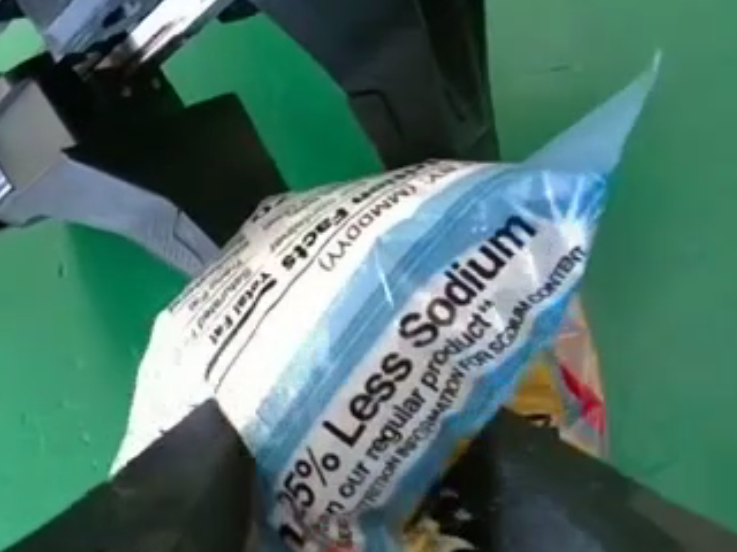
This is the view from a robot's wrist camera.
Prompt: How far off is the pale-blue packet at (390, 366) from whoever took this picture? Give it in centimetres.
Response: approx. 8 cm

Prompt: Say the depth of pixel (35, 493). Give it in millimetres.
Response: approx. 178 mm

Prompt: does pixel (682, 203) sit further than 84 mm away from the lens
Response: yes

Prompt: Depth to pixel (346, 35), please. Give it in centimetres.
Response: approx. 11 cm

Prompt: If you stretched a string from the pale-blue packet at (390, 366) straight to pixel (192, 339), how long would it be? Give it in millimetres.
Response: approx. 34 mm

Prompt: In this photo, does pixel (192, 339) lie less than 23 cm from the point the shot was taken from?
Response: yes

